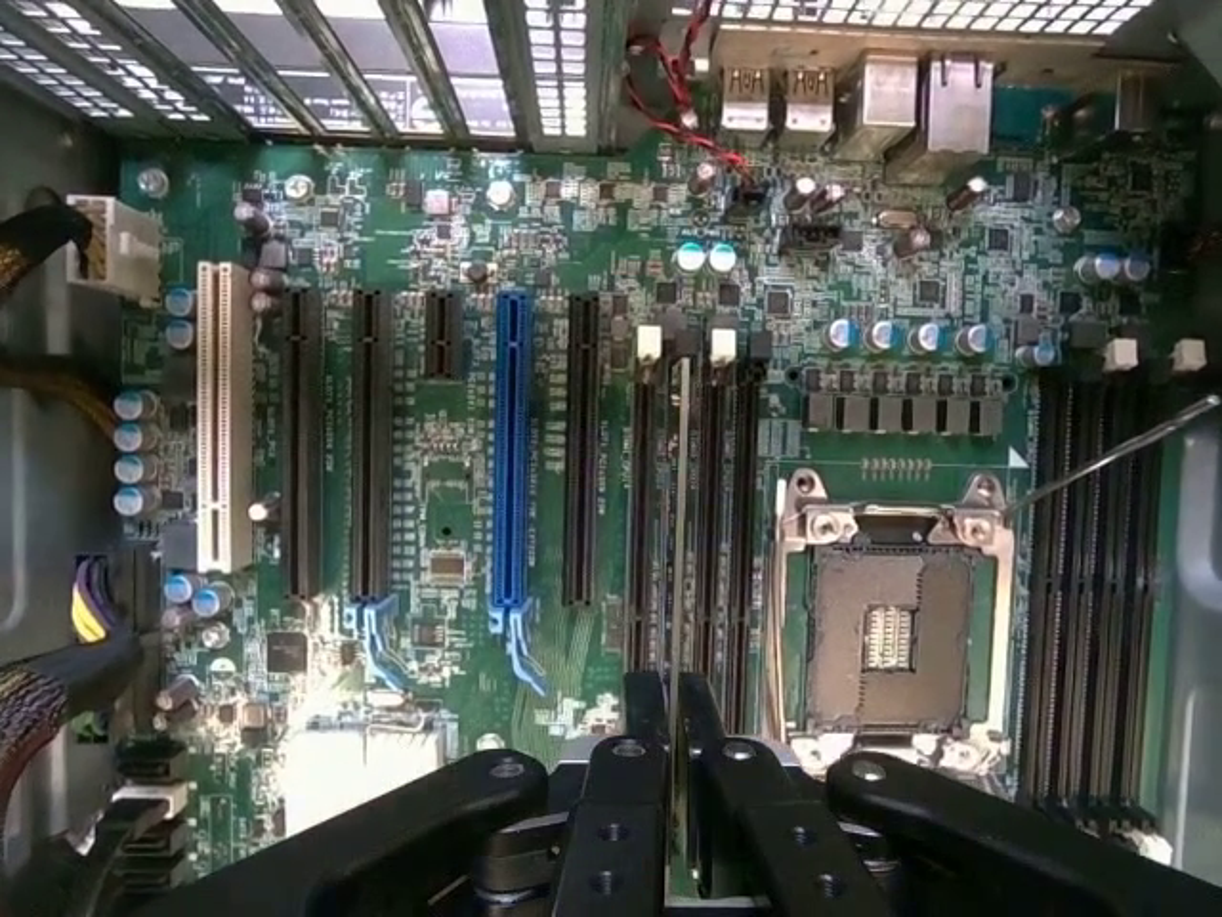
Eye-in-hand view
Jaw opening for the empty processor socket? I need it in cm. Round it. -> Approximately 5 centimeters
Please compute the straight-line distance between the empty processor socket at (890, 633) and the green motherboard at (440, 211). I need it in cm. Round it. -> Approximately 19 centimeters
